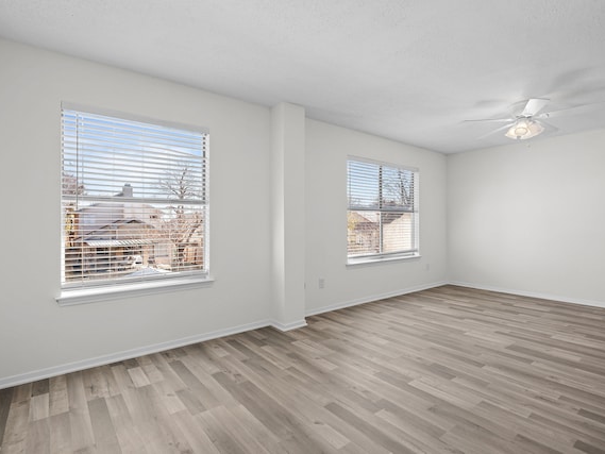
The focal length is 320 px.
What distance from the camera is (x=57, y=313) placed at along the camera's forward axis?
8.46ft

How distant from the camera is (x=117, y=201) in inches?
114

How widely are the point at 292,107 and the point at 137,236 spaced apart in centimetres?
225

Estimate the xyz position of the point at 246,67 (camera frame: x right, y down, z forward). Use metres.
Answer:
(-0.52, -1.45, 2.91)

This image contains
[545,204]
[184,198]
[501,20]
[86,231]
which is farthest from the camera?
[545,204]

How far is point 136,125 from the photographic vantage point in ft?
9.94

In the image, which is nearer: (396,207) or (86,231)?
(86,231)

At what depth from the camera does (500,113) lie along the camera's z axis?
414cm

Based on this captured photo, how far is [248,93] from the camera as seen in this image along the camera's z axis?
3.48m

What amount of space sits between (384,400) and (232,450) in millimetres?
1102

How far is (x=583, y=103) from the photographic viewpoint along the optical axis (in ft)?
12.5

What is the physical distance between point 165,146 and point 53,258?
1407 mm

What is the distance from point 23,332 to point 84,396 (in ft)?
2.39

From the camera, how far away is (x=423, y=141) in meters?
5.65

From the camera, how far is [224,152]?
356 centimetres

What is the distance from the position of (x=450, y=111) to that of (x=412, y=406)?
3.45 m

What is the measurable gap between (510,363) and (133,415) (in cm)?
309

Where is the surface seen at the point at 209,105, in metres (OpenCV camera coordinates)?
(-1.00, -1.31, 3.45)

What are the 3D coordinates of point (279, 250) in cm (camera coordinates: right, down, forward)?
(-28, 28, 383)

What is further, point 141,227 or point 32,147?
point 141,227

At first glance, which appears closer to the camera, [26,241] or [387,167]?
[26,241]

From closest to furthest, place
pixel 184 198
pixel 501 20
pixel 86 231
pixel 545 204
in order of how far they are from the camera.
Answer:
pixel 501 20 < pixel 86 231 < pixel 184 198 < pixel 545 204

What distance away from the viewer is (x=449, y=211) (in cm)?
670
